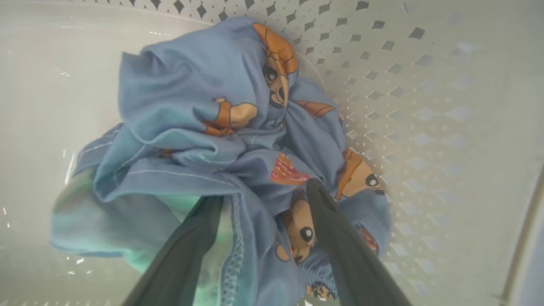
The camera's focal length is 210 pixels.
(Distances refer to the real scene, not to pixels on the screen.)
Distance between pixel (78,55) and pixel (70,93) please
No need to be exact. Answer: 2 cm.
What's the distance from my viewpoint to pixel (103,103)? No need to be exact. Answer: 13 cm.
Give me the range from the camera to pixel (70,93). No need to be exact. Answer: 12 cm.
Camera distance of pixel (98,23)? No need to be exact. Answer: 11 cm.
